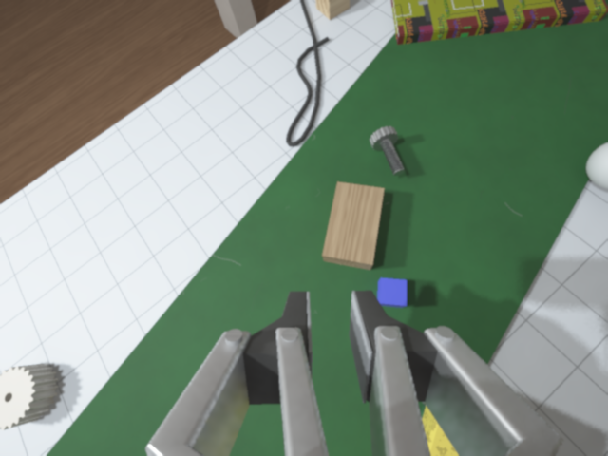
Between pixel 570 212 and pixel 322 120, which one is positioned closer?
pixel 570 212

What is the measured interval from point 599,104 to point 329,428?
14.05 inches

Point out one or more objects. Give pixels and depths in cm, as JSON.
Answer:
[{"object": "block", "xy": [353, 225], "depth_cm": 23.1}, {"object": "gear", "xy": [26, 393], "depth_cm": 22.3}, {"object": "bolt", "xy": [386, 143], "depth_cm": 25.6}, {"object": "cube", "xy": [392, 293], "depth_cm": 21.2}]

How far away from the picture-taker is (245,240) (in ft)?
0.853

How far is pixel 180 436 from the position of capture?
56 millimetres

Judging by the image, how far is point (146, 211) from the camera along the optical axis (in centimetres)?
28.7

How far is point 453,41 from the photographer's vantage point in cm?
30.4

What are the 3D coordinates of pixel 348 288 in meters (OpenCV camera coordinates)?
(0.036, 0.049, 0.235)

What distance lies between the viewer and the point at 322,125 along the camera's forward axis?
11.43 inches

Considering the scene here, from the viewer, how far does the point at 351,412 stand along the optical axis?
8.11 inches

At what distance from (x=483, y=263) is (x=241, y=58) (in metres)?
0.330

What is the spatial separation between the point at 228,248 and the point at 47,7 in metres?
2.407

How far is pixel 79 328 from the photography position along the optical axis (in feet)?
0.840

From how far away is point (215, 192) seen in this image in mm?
284

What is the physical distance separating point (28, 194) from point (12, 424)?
0.222 m

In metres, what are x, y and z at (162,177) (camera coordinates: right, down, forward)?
(-0.145, -0.052, 0.298)

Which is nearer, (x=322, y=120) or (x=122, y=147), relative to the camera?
(x=322, y=120)

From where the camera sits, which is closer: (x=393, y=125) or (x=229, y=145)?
(x=393, y=125)
